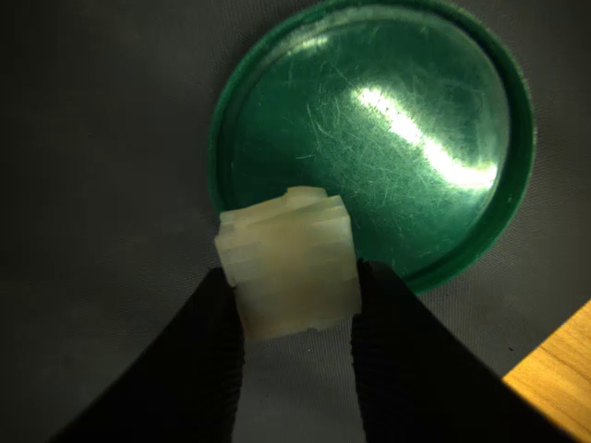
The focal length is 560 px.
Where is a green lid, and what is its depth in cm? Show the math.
Location: (391, 105)
Edges: (237, 67), (525, 186)
Apparent size = √((525 - 237)² + (186 - 67)²) = 312 px
True size ≈ 8.4 cm
Depth = focal length · true size / apparent size = 560 · 8.4 / 312 = 15.1 cm
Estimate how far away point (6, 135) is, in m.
0.15
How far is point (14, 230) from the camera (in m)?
0.16
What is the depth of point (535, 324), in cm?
17.6
